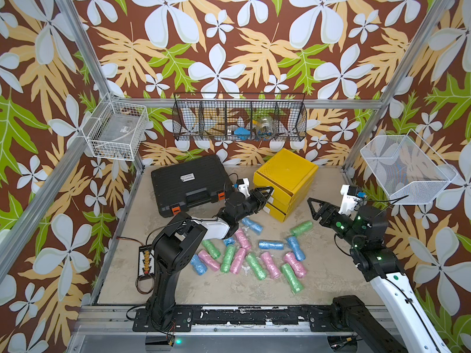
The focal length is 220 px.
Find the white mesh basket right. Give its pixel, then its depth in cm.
(408, 170), 83.0 cm
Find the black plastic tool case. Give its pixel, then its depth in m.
(179, 187), 1.057 m
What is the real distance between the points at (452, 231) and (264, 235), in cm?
61.8
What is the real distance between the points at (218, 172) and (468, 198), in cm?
89.7
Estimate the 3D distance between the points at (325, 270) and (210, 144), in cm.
80.5
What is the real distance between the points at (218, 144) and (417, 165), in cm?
85.3
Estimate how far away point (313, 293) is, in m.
0.82
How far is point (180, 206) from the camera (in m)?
0.99
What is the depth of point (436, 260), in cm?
70.9
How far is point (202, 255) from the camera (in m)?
0.88
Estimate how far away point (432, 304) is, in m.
0.73
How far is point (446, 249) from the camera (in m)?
0.67
